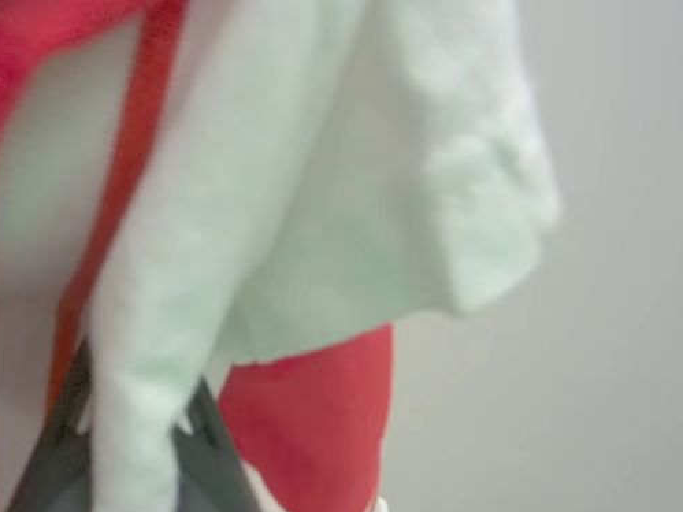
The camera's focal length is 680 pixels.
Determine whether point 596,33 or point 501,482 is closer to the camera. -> Point 596,33
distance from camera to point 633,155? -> 22.5 in
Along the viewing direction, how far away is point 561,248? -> 23.6 in
